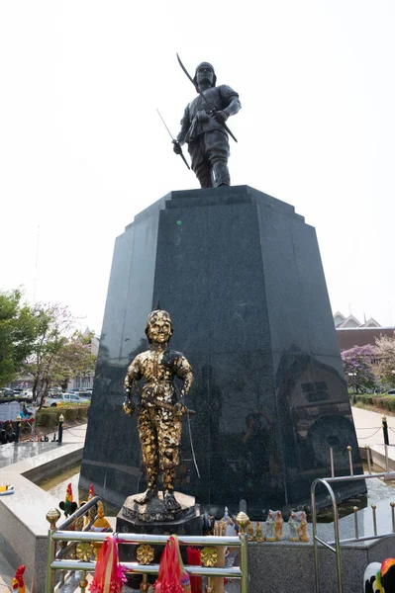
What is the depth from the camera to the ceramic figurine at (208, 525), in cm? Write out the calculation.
Opposite edges: (205, 511), (205, 535)
Actual size across the line of sight: about 26.0 cm
Size in the image = 535 - 511 = 24 px
Focal length: about 400 px
Distance = focal length * actual size / size in the image = 400 * 26.0 / 24 = 433.3 cm
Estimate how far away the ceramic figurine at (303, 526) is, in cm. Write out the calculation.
Opposite edges: (300, 511), (304, 542)
Actual size across the line of sight: about 33.1 cm
Size in the image = sqrt((304 - 300)^2 + (542 - 511)^2) = 31 px
Distance = focal length * actual size / size in the image = 400 * 33.1 / 31 = 427.1 cm
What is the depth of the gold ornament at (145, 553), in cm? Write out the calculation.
Opposite edges: (145, 544), (145, 565)
Actual size across the line of sight: about 17.1 cm
Size in the image = 565 - 544 = 21 px
Distance = focal length * actual size / size in the image = 400 * 17.1 / 21 = 325.7 cm
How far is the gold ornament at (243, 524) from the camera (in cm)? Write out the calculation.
Opposite edges: (240, 511), (246, 534)
Actual size across the line of sight: about 15.7 cm
Size in the image = sqrt((246 - 240)^2 + (534 - 511)^2) = 24 px
Distance = focal length * actual size / size in the image = 400 * 15.7 / 24 = 261.7 cm
